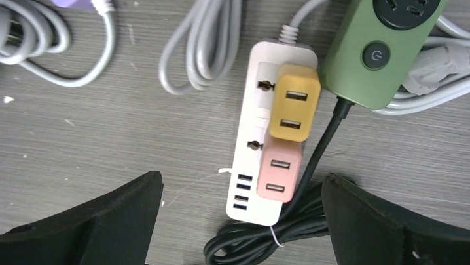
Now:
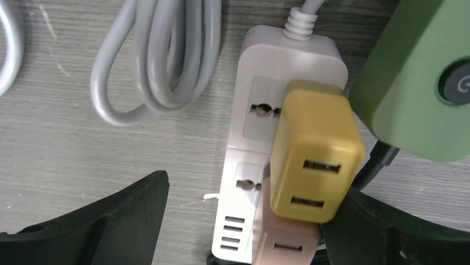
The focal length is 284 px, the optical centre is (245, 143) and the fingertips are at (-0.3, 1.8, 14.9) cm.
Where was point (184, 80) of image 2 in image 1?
[215, 66]
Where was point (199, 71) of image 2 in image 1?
[225, 59]
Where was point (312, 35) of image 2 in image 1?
[297, 42]
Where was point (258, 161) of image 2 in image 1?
[262, 125]
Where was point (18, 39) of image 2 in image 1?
[112, 43]
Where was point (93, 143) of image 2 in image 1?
[143, 122]
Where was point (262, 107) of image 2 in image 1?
[265, 83]
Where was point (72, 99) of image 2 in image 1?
[135, 87]
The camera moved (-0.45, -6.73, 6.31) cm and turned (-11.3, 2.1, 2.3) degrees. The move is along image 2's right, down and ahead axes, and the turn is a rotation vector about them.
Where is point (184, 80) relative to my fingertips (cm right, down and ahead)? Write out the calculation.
Match in image 1: (215, 66)
Lens distortion: small
Corrected for the turn = (215, 66) rotated by (11.3, -2.1, -2.3) degrees = (197, 3)
Disparity in y = 3 - 80 = -77 px
Pixels from centre = 3 - 143 = -140 px
Depth = (focal length * move down - pixels from centre * move ahead) / disparity = (284 * (-6.73) - (-140) * 6.31) / (-77) = (-1911.32 - (-883.4)) / (-77) = -1027.92 / (-77) = 13.3 cm
Right of the camera = (x - centre x) * depth / focal length = (184 - 245) * 13.3 / 284 = -2.9 cm
Down from the camera = (y - centre y) * depth / focal length = (80 - 143) * 13.3 / 284 = -3.0 cm
Offset = (right, down, depth) - fingertips = (-2.9, -3.0, 13.3) - (-0.3, 1.8, 14.9) = (-2.6, -4.8, -1.6) cm
If I closed now, would that point be between the fingertips? no
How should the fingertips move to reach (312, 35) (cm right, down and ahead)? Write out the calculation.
Match in image 1: (297, 42)
Lens distortion: small
Corrected for the turn = (297, 42) rotated by (11.3, -2.1, -2.3) degrees = (285, -28)
Disparity in y = -28 - 35 = -63 px
Pixels from centre = -28 - 143 = -171 px
Depth = (focal length * move down - pixels from centre * move ahead) / disparity = (284 * (-6.73) - (-171) * 6.31) / (-63) = (-1911.32 - (-1079.01)) / (-63) = -832.31 / (-63) = 13.2 cm
Right of the camera = (x - centre x) * depth / focal length = (312 - 245) * 13.2 / 284 = 3.1 cm
Down from the camera = (y - centre y) * depth / focal length = (35 - 143) * 13.2 / 284 = -5.0 cm
Offset = (right, down, depth) - fingertips = (3.1, -5.0, 13.2) - (-0.3, 1.8, 14.9) = (3.4, -6.8, -1.7) cm
If I closed now, would that point be between the fingertips? no
